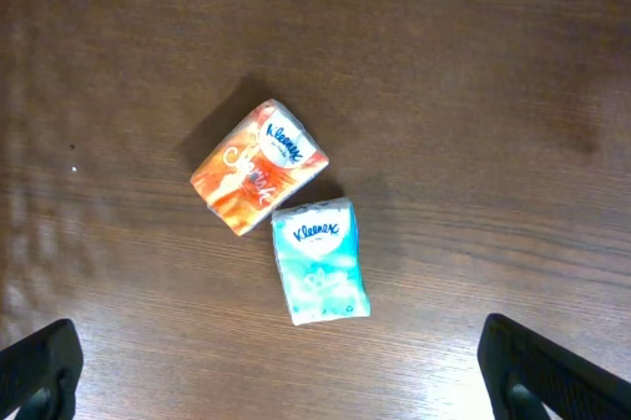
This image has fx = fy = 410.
Q: sideways move needed to align with the teal Kleenex pack located at (316, 234), in millimetres?
A: 21 mm to the right.
Q: Tell me the sideways offset of the orange Kleenex pack located at (266, 158) relative to the end effector. Use millimetres.
A: 10 mm to the left.
Q: What depth does the camera see the teal Kleenex pack located at (316, 234) at, in millimetres?
A: Approx. 251 mm.
Q: If the gripper moves 290 mm in the direction it points, is it still short of the orange Kleenex pack located at (266, 158), or not?
A: No.
